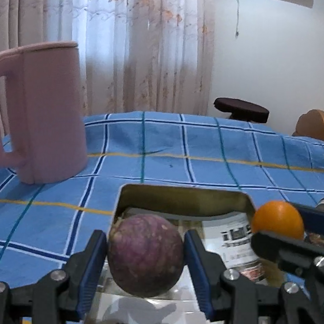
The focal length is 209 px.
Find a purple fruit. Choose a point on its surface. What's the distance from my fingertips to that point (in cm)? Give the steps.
Where the fingertips would meet: at (144, 236), depth ≈ 13.1 cm
Purple fruit: at (146, 256), depth ≈ 9.9 cm
Ahead = object depth − fingertip depth = 9.9 − 13.1 = -3.2 cm
Right of the fingertips ≈ 0.1 cm
Down from the fingertips ≈ 0.2 cm
Distance = √(ahead² + right² + down²) = √((-3.2)² + 0.1² + 0.2²) = 3.2 cm
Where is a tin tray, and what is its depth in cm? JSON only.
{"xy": [185, 195], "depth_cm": 23.5}
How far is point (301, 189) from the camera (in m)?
0.313
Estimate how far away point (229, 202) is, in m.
0.233
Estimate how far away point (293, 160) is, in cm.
37.4
